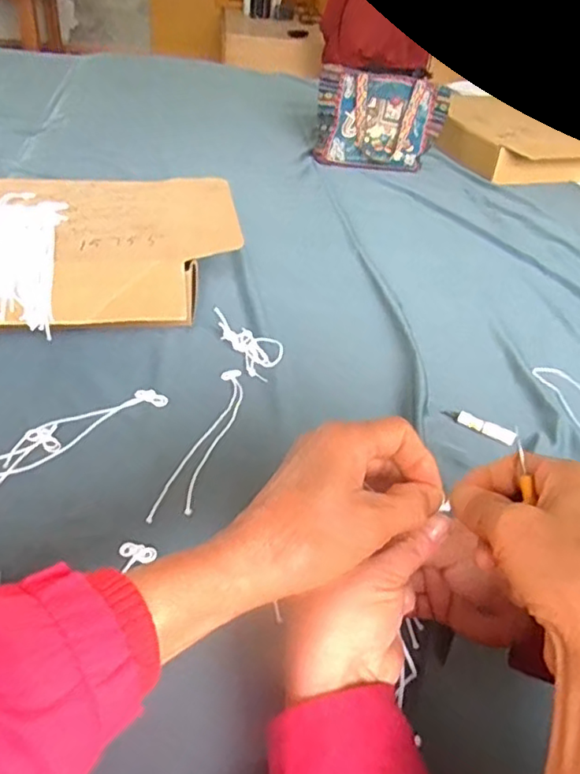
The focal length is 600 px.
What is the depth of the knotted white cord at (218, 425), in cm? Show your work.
Edge pixels: (233, 369), (150, 524)
Physical size ≈ 16.6 cm
Size in the image = √((233 − 150)² + (524 − 369)²) = 176 px
Depth = focal length × physical size ÷ size in the image = 600 × 16.6 ÷ 176 = 56.6 cm
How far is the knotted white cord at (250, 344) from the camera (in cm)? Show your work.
Edge pixels: (214, 312), (284, 351)
Physical size ≈ 9.2 cm
Size in the image = √((284 − 214)² + (351 − 312)²) = 80 px
Depth = focal length × physical size ÷ size in the image = 600 × 9.2 ÷ 80 = 69.0 cm
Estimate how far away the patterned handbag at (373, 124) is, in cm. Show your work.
Edge pixels: (317, 99), (447, 114)
Physical size ≈ 28.3 cm
Size in the image = √((447 − 317)² + (114 − 99)²) = 131 px
Depth = focal length × physical size ÷ size in the image = 600 × 28.3 ÷ 131 = 129.6 cm
